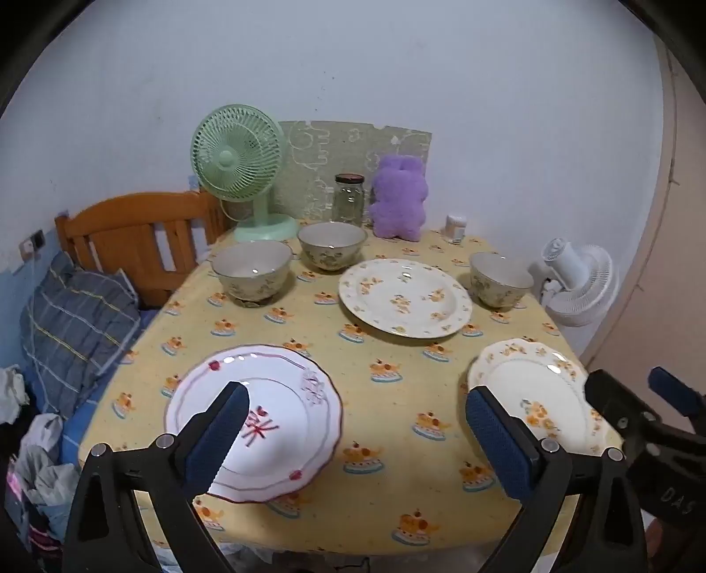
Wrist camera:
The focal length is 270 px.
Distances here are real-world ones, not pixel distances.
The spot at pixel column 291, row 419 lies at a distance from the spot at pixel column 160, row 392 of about 17.2 centimeters.
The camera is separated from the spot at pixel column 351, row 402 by 28.3 centimeters.
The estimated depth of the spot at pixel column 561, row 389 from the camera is 28.2 centimeters.
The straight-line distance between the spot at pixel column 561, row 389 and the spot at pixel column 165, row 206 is 104.1 centimeters.
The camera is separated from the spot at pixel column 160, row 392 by 25.4 centimeters.
